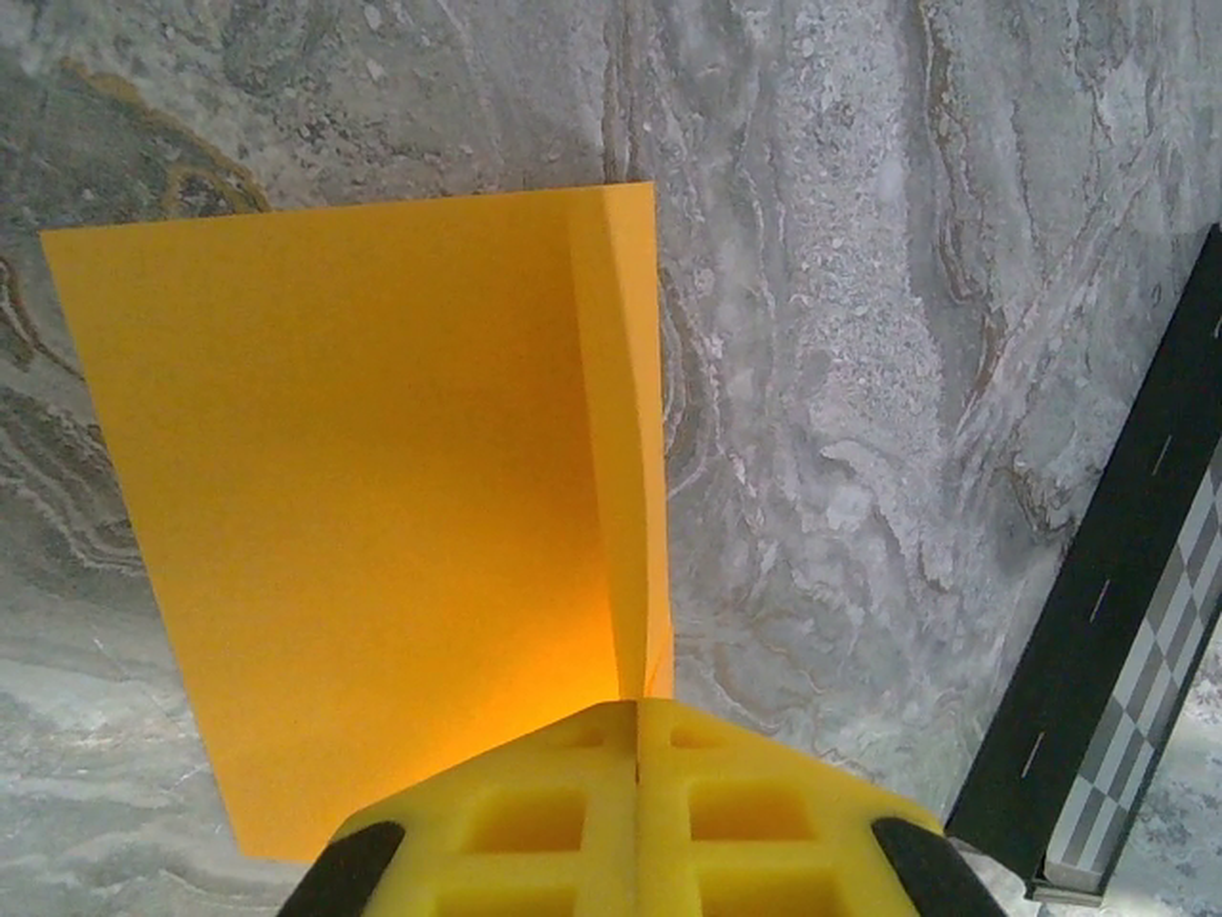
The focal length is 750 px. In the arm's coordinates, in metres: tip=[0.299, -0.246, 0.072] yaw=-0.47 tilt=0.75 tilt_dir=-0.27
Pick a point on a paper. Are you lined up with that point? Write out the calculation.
Paper: pixel (382, 497)
Spot straight below the gripper: (445, 607)
Error right in the image ≈ -0.007 m
Error up in the image ≈ 0.021 m
Image right, in the arm's axes = (cos(yaw), sin(yaw)) = (cos(-0.47), sin(-0.47)) = (0.892, -0.453)
Image up, in the arm's axes = (-sin(yaw), cos(yaw)) = (0.453, 0.892)
Move = error right × image right + error up × image up = -0.007 × (0.892, -0.453) + 0.021 × (0.453, 0.892) = (0.003, 0.022) m
Target = tip + move = (0.299, -0.246) + (0.003, 0.022) = (0.302, -0.224) m
Length of the move = √(0.003² + 0.022²) = 0.022 m
Lined up (within 0.02 m)? 0.022 ≥ 0.02, so no
